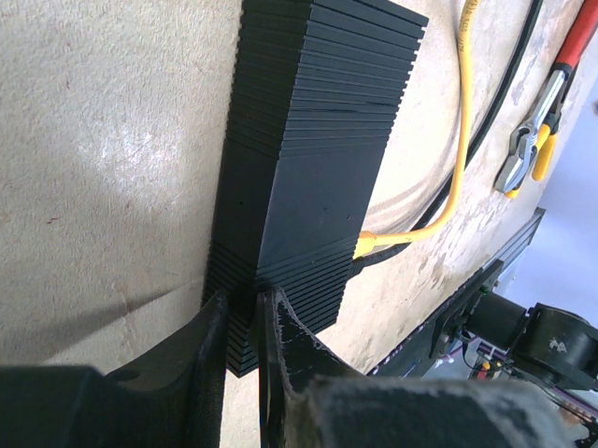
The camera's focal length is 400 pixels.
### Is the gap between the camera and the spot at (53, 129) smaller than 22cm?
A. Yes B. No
A

